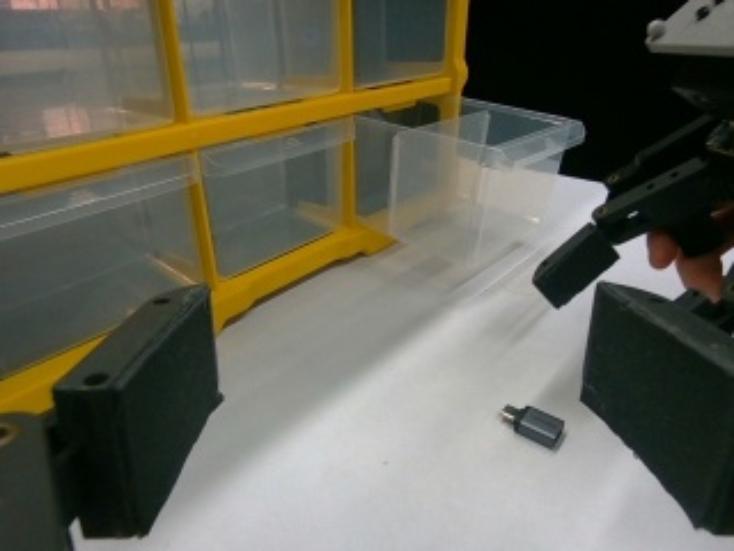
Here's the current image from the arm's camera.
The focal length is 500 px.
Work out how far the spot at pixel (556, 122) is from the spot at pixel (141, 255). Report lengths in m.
0.282 metres
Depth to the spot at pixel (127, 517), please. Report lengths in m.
0.068 metres
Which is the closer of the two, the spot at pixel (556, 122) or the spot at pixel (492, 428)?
The spot at pixel (492, 428)
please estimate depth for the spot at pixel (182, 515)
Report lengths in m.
0.189 metres
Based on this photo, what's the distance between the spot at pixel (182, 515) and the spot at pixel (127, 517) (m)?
0.140 metres
